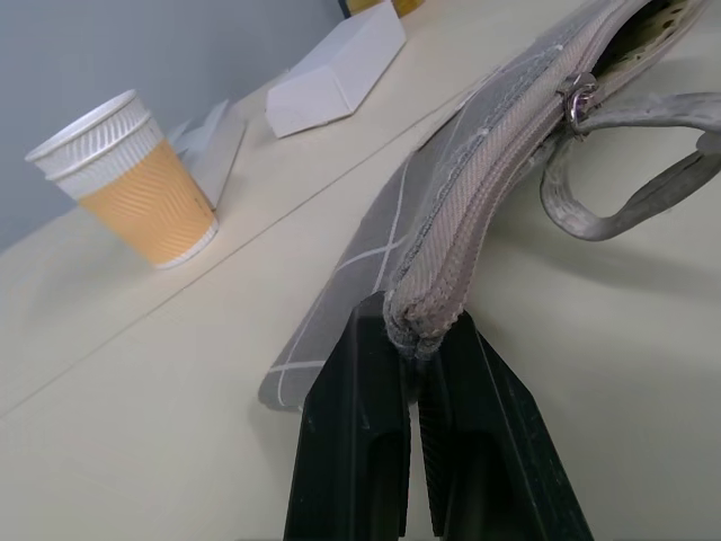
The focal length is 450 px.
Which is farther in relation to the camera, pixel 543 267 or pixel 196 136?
pixel 196 136

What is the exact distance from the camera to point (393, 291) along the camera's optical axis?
0.07 meters

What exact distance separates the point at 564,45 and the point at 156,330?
0.789ft

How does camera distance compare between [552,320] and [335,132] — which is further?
[335,132]

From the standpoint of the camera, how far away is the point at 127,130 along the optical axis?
26.7cm

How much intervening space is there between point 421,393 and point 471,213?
30mm

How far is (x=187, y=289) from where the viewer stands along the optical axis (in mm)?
275

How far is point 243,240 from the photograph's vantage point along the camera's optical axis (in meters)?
0.29

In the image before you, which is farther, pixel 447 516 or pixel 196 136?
pixel 196 136

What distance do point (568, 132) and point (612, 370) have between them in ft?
0.23

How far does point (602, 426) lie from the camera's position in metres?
0.11

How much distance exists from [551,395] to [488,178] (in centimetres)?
7.6

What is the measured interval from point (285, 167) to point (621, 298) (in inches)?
10.74

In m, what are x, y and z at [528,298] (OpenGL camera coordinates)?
(0.056, -0.009, -0.147)

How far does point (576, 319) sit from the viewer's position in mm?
135

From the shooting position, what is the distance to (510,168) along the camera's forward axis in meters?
0.07

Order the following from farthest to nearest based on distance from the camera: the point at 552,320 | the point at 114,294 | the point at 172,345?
the point at 114,294, the point at 172,345, the point at 552,320

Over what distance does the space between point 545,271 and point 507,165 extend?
8.8 cm

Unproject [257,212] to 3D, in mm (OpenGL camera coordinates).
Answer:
(-72, 41, -315)

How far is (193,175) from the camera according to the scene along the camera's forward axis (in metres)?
0.35

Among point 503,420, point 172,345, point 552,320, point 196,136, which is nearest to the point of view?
point 503,420

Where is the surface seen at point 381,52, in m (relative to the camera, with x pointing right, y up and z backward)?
(0.020, 0.204, -0.416)

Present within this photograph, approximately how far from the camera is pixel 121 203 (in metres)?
0.28
